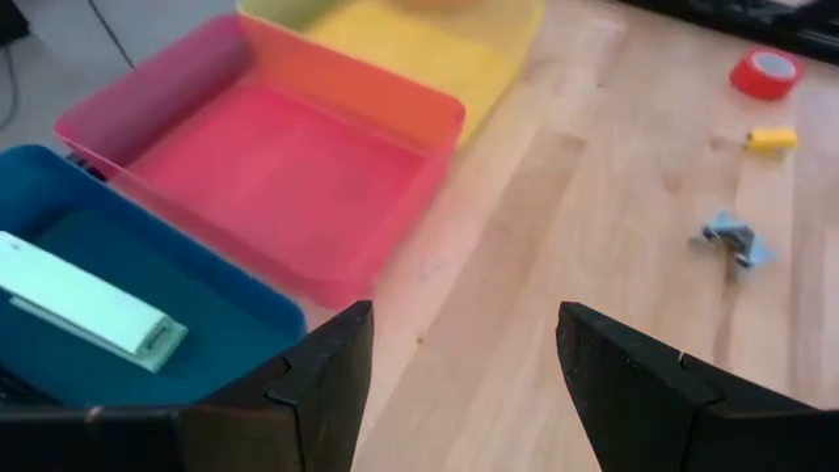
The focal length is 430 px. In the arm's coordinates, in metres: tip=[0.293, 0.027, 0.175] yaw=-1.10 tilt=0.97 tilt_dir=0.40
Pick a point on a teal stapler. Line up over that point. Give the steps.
Teal stapler: at (57, 293)
Going straight down, the gripper lands at: (413, 444)
Gap right in the image ~ -0.213 m
Gap up in the image ~ 0.070 m
Image right, in the arm's axes = (cos(yaw), sin(yaw)) = (cos(-1.10), sin(-1.10)) = (0.454, -0.891)
Image up, in the arm's axes = (-sin(yaw), cos(yaw)) = (0.891, 0.454)
Move = gap right * image right + gap up * image up = -0.213 * (0.454, -0.891) + 0.070 * (0.891, 0.454) = (-0.034, 0.222) m
New position = tip + move = (0.293, 0.027) + (-0.034, 0.222) = (0.259, 0.249) m
Distance to move = sqrt((-0.034)**2 + 0.222**2) = 0.225 m
Lined up before moving (within 0.02 m)? 0.225 >= 0.02, so no
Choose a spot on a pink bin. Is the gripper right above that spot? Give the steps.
Pink bin: at (278, 144)
Going straight down, the gripper lands at: (413, 444)
Gap right in the image ~ -0.127 m
Gap up in the image ~ 0.251 m
Image right, in the arm's axes = (cos(yaw), sin(yaw)) = (cos(-1.10), sin(-1.10)) = (0.454, -0.891)
Image up, in the arm's axes = (-sin(yaw), cos(yaw)) = (0.891, 0.454)
Move = gap right * image right + gap up * image up = -0.127 * (0.454, -0.891) + 0.251 * (0.891, 0.454) = (0.166, 0.227) m
New position = tip + move = (0.293, 0.027) + (0.166, 0.227) = (0.459, 0.254) m
Distance to move = sqrt(0.166**2 + 0.227**2) = 0.281 m
Lined up (within 0.02 m)? 0.281 >= 0.02, so no
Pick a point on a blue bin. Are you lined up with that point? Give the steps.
Blue bin: at (62, 211)
Going straight down, the gripper lands at: (413, 444)
Gap right in the image ~ -0.276 m
Gap up in the image ~ 0.162 m
Image right, in the arm's axes = (cos(yaw), sin(yaw)) = (cos(-1.10), sin(-1.10)) = (0.454, -0.891)
Image up, in the arm's axes = (-sin(yaw), cos(yaw)) = (0.891, 0.454)
Move = gap right * image right + gap up * image up = -0.276 * (0.454, -0.891) + 0.162 * (0.891, 0.454) = (0.019, 0.319) m
New position = tip + move = (0.293, 0.027) + (0.019, 0.319) = (0.312, 0.346) m
Distance to move = sqrt(0.019**2 + 0.319**2) = 0.320 m
Lined up (within 0.02 m)? 0.320 >= 0.02, so no
